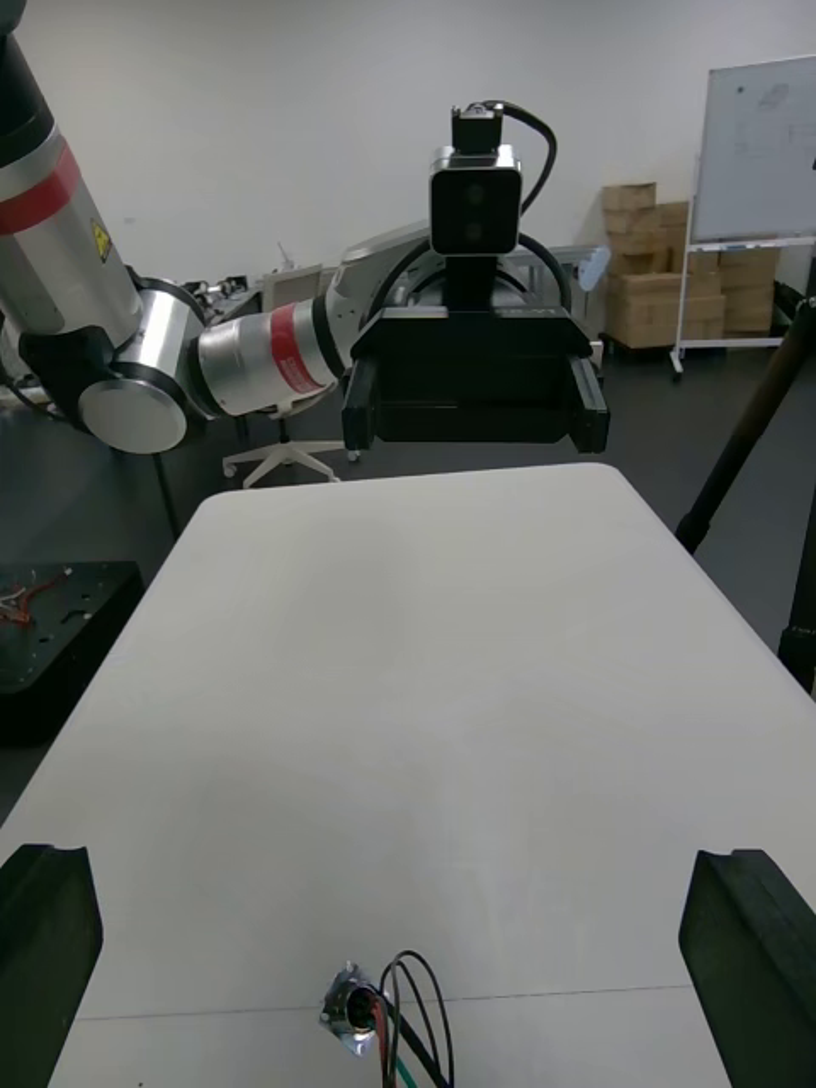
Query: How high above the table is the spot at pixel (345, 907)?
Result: 0 millimetres.
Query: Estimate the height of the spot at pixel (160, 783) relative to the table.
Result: 0 millimetres.
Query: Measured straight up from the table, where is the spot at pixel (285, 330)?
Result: 362 millimetres.
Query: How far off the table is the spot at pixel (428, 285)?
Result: 398 millimetres.
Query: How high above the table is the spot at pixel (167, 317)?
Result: 376 millimetres.
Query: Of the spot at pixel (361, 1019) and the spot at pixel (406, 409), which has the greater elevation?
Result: The spot at pixel (406, 409).
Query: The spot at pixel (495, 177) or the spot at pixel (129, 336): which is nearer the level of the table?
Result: The spot at pixel (129, 336).
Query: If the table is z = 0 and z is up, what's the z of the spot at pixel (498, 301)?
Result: 391 millimetres.
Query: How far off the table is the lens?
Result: 437 millimetres.
